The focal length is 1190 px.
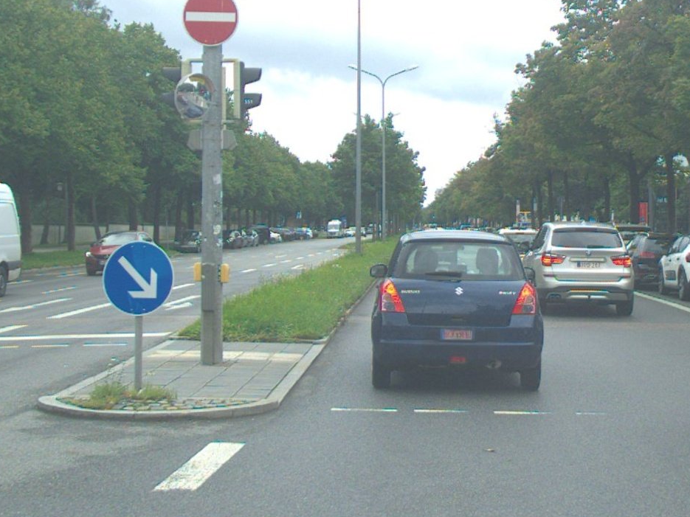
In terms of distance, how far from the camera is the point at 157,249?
398 inches

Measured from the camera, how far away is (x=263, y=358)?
45.2 ft

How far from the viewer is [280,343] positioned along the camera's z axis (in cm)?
1529

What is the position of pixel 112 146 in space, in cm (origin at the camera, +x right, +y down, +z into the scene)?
(-1093, -510, 5768)

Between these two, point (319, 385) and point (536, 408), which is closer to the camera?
point (536, 408)

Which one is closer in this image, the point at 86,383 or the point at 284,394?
the point at 284,394

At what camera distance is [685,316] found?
21400mm

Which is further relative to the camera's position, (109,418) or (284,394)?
(284,394)

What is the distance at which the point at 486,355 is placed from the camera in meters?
10.7

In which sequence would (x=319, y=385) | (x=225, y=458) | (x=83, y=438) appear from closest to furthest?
(x=225, y=458) → (x=83, y=438) → (x=319, y=385)

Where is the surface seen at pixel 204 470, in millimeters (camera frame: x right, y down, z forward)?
(-876, 1264, 7647)

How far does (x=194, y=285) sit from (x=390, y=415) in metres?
1.94

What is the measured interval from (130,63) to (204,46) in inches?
2172

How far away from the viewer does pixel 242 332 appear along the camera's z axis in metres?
15.6

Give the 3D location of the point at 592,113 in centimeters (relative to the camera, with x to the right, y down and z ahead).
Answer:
(947, -530, 4494)

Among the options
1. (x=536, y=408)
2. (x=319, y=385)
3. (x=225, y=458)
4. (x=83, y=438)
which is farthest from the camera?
(x=319, y=385)

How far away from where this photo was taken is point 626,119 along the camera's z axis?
131 feet

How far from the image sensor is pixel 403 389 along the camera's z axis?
1120 centimetres

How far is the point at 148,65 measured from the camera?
263 feet

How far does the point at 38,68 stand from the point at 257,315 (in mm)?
35425

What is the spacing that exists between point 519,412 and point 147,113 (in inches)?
2722

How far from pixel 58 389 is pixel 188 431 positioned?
292 cm

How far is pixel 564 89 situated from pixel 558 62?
1066 millimetres
